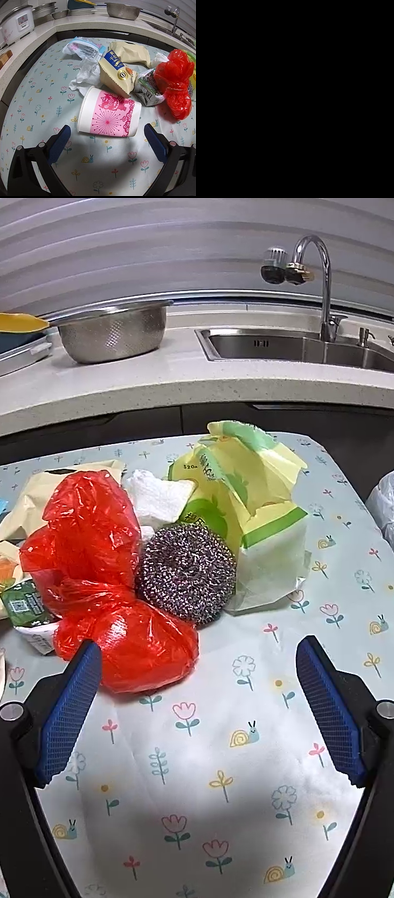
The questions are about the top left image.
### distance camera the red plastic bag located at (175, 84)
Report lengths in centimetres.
~12.1 cm.

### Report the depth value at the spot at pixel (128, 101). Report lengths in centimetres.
~13.1 cm.

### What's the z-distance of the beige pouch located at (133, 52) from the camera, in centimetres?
~23.0 cm.

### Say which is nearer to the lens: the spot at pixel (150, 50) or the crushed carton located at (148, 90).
The crushed carton located at (148, 90).

